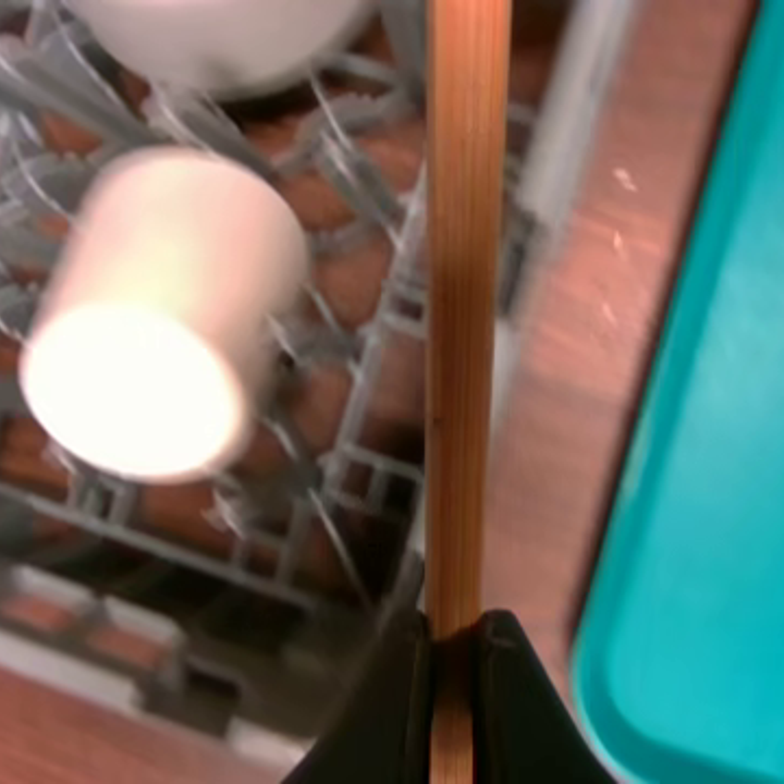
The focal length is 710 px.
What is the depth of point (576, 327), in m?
0.287
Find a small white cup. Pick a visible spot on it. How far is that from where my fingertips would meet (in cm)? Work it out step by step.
Where the fingertips would meet: pixel (446, 644), depth ~ 9.5 cm
Small white cup: pixel (149, 366), depth ~ 17.7 cm
Ahead = object depth - fingertip depth = 17.7 - 9.5 = 8.2 cm
Right of the fingertips ~ -7.5 cm
Down from the fingertips ~ -4.0 cm
Total distance = sqrt(ahead**2 + right**2 + down**2) = sqrt(8.2**2 + (-7.5)**2 + (-4.0)**2) = 11.8 cm
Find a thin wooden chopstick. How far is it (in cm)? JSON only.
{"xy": [462, 46], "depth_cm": 6.5}
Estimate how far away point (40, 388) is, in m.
0.183
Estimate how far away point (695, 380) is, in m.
0.282
